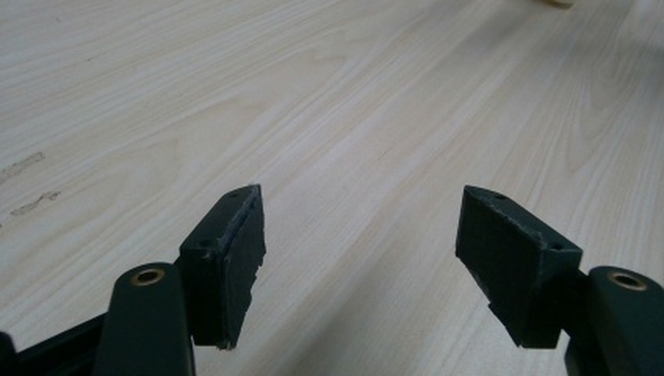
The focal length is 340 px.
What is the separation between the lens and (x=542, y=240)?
7.1 centimetres

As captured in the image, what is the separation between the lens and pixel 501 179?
19.7cm

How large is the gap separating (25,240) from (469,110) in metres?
0.25

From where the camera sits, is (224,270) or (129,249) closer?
(224,270)

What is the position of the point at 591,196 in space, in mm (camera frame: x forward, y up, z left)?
(198, -5, -154)

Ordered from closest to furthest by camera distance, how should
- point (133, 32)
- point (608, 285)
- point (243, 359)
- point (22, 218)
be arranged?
point (608, 285) < point (243, 359) < point (22, 218) < point (133, 32)

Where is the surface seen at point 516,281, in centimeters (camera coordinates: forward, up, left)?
(7.6, -2.1, -4.2)

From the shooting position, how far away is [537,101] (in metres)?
0.25

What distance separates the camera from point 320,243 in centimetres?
15.8

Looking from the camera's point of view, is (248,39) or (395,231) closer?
(395,231)

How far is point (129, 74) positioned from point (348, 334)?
0.648 ft

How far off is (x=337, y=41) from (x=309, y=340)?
21.3 cm

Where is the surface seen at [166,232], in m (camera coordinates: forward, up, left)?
(0.151, -0.020, 0.073)

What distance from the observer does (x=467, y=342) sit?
140 millimetres

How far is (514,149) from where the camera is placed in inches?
8.38

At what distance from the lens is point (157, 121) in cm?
18.8

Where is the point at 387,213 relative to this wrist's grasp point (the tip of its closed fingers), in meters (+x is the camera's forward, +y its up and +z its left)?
(0.060, -0.007, -0.018)

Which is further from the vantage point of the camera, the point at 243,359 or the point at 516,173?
the point at 516,173

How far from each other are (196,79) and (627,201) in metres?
0.27

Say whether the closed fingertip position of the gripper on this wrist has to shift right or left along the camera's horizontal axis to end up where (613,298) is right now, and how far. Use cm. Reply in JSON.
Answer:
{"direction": "right", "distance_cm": 3.9}

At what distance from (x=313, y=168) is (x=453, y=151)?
8.7 centimetres

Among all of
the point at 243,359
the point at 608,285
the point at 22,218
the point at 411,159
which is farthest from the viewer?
the point at 411,159

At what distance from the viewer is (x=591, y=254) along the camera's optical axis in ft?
0.57

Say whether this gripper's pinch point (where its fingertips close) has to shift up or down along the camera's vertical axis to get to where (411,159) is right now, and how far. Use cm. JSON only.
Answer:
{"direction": "up", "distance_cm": 2.3}

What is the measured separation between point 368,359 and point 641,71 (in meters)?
0.34

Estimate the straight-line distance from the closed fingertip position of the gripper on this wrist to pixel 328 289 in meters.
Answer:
0.05

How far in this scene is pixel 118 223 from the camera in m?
0.15
